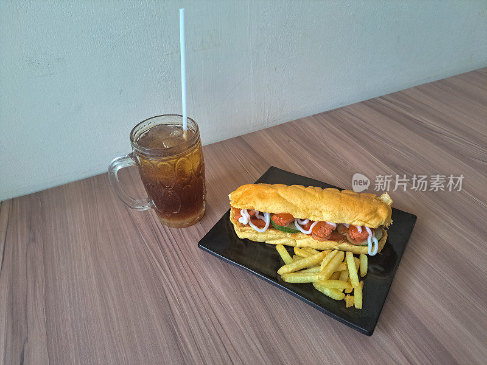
- Work out how long the hot dog sandwich at (311, 216) is. Answer in millimetres. Answer in a sentence.
- It measures roughly 186 mm.
- how wide would u say the hot dog sandwich at (311, 216) is
Answer in millimetres. Answer in a sentence.
- I'd say 68 mm.
- Would you mind estimating how wide the bread roll at (315, 203) is? Answer in millimetres. Answer in a sentence.
- It's about 60 mm across.
